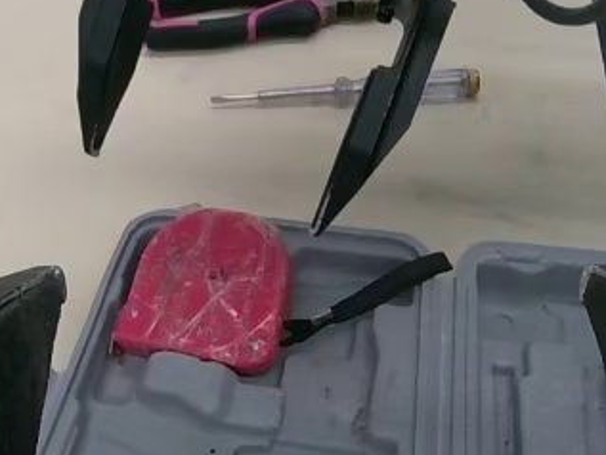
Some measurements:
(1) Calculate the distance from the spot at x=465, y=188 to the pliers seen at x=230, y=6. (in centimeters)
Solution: About 18.7 cm
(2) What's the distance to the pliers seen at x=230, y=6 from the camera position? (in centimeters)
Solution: About 43.2 cm
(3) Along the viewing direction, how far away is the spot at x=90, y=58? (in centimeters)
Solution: About 20.7 cm
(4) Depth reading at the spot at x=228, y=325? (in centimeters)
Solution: About 26.1 cm
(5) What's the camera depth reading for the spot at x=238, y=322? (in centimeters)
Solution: About 26.2 cm
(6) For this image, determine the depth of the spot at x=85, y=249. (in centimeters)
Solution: About 31.1 cm
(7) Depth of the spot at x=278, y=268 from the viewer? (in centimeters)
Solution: About 27.5 cm
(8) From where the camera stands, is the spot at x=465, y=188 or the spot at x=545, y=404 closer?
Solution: The spot at x=545, y=404
